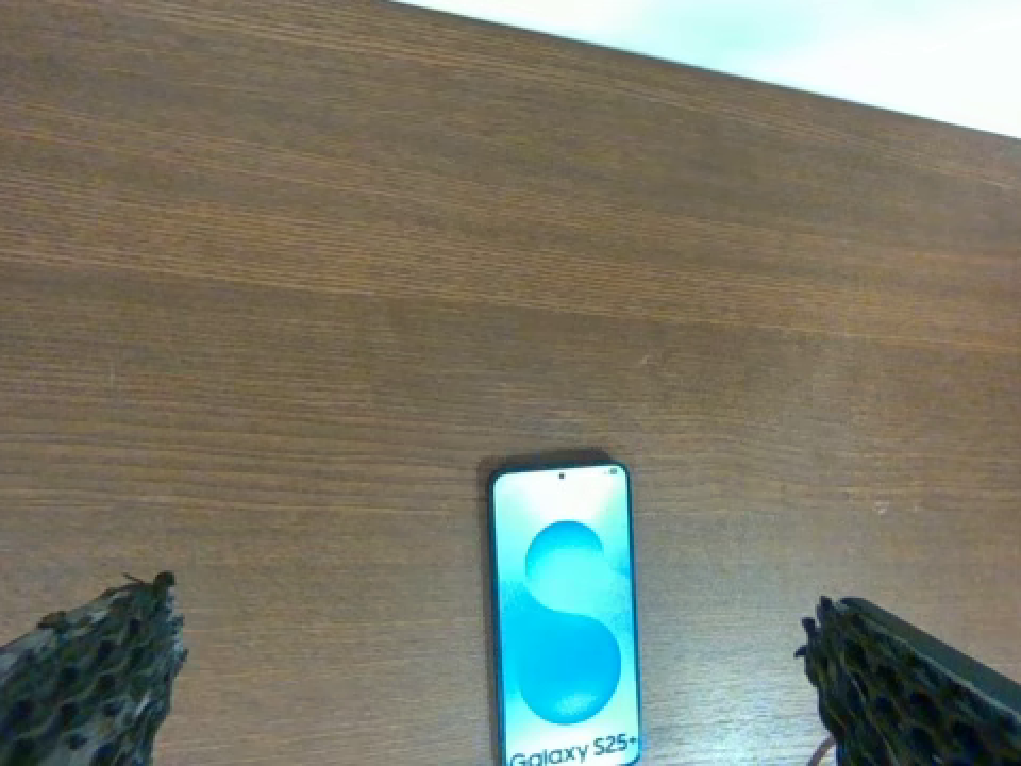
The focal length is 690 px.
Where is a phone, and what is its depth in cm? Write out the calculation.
Position in the image: (560, 503)
Edge pixels: (496, 619), (634, 612)
Span in the image = sqrt((634 - 496)**2 + (619 - 612)**2) = 138 px
Physical span ~ 7.3 cm
Distance from the camera = focal length * physical span / span in the image = 690 * 7.3 / 138 = 36.5 cm
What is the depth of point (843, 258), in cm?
42.2
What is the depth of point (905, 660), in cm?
8.0
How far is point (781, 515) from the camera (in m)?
0.400
